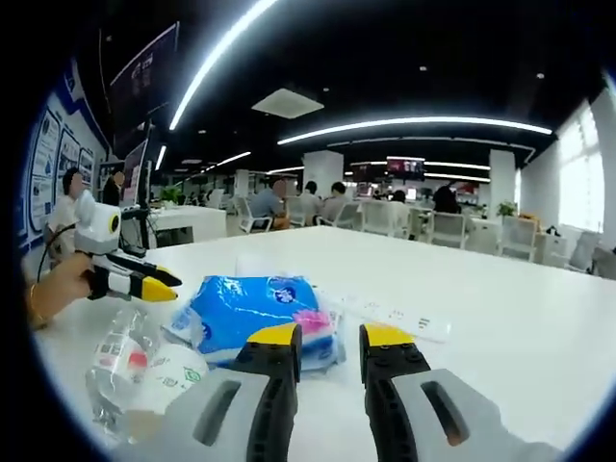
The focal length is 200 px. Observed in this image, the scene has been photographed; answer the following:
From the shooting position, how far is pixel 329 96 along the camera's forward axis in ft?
9.905

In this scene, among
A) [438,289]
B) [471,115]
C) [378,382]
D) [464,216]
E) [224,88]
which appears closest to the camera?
[378,382]

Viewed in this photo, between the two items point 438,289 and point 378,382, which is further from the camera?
point 438,289

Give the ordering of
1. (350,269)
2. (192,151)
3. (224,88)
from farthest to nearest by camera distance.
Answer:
(192,151) > (224,88) > (350,269)

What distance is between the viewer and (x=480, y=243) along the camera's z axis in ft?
7.172

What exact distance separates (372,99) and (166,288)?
384.1 centimetres

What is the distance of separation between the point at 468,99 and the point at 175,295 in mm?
3910

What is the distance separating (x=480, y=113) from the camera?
244.5cm

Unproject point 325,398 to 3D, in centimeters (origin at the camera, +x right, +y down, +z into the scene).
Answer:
(-0.2, 14.3, 13.5)

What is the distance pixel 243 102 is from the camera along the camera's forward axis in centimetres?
303.6

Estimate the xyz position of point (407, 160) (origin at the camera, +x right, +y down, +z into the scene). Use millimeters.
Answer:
(1323, -1230, 3067)

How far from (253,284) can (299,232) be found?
0.697 meters

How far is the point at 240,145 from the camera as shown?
485.7cm

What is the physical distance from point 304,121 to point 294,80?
169.4cm

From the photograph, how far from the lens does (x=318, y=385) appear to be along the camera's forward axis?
0.496ft

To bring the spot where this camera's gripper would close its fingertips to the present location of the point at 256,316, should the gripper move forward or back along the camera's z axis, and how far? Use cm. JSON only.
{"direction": "forward", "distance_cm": 3.0}

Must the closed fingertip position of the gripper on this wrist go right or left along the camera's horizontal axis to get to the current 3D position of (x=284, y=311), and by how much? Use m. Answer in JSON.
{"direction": "left", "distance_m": 0.050}

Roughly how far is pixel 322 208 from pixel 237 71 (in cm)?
259.3

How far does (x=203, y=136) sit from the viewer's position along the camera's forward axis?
4.285 meters

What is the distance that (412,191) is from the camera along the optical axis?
312.1 centimetres

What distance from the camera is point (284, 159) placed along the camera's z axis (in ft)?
16.288

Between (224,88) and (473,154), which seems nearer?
(224,88)

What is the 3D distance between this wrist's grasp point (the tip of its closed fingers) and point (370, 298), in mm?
213

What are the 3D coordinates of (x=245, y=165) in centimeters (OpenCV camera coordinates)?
(-218.0, -183.5, 489.8)

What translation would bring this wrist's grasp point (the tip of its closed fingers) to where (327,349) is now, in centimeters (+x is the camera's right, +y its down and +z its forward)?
(-1.2, 5.5, 4.5)

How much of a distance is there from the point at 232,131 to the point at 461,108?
5.183m
